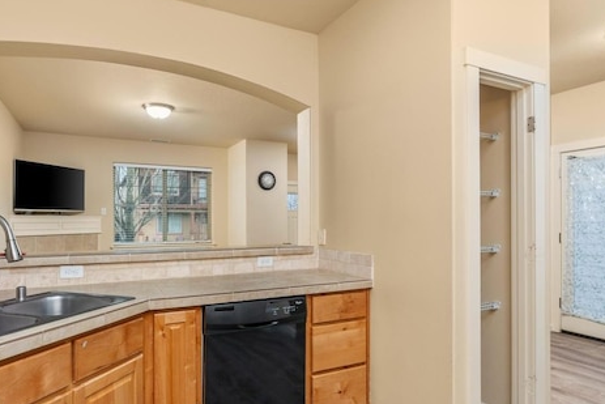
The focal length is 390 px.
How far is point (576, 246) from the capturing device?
4.18 m

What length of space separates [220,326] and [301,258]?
1.06 m

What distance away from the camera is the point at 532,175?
2190 millimetres

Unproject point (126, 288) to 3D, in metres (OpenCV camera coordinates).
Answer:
(-0.96, 0.47, 2.05)

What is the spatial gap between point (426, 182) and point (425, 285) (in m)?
0.53

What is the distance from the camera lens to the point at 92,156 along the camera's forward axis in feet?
21.3

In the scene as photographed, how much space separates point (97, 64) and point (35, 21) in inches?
61.3

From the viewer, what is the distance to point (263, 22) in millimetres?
2777

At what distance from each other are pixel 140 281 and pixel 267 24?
76.1 inches

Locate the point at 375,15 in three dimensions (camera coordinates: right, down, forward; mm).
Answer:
(433, -1113, 2430)

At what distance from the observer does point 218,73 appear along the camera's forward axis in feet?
8.63

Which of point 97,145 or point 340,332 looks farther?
point 97,145

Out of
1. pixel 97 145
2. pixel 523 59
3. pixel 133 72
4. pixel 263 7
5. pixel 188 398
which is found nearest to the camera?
pixel 188 398

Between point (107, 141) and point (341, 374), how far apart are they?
19.7 ft

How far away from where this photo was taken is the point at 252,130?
615 centimetres

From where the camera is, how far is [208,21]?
8.45ft

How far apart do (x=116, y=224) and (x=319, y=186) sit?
519cm

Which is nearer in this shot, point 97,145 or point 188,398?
point 188,398

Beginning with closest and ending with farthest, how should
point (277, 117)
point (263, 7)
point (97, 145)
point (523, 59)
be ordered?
point (523, 59), point (263, 7), point (277, 117), point (97, 145)

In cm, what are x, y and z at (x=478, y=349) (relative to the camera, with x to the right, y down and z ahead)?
(87, 73, 192)

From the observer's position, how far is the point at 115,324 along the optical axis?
1601 millimetres

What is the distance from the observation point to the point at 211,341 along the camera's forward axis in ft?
6.21

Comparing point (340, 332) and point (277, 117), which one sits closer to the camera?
point (340, 332)
